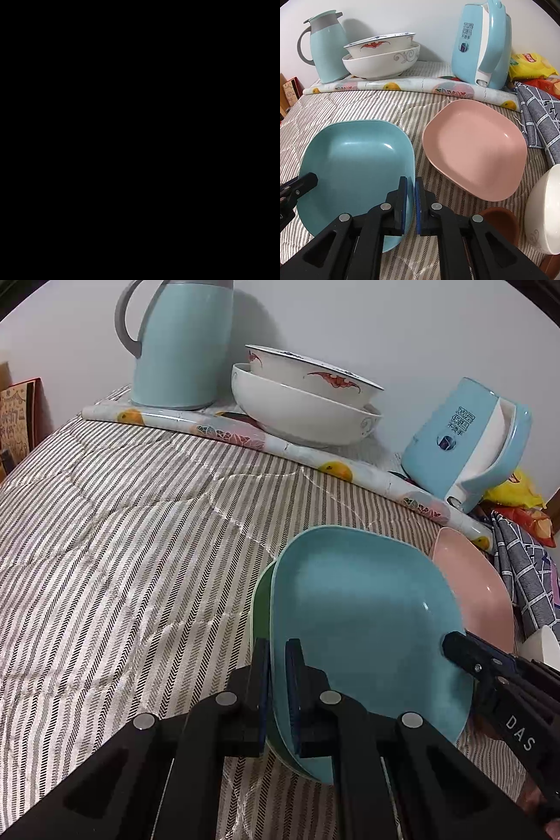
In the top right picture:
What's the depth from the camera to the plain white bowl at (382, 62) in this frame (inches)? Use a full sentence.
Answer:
The estimated depth of the plain white bowl at (382, 62) from the camera is 8.6 in.
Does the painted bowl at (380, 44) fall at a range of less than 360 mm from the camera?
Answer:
yes
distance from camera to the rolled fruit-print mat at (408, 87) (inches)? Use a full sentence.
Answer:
The rolled fruit-print mat at (408, 87) is at a depth of 9.8 in.
